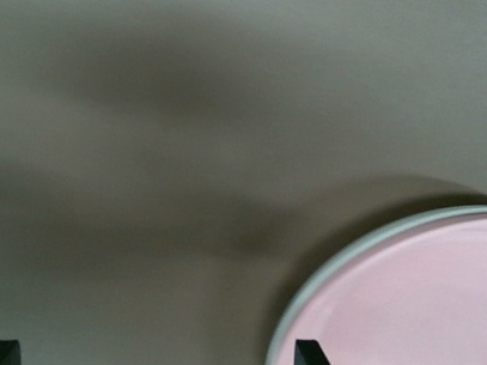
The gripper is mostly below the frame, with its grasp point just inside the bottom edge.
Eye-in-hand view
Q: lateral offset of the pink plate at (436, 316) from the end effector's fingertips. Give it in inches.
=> 6 in right or so.
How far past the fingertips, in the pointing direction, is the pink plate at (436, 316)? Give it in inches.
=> Roughly 4 in ahead of the tips.
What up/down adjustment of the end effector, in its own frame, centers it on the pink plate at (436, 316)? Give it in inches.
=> It's 1 in down.
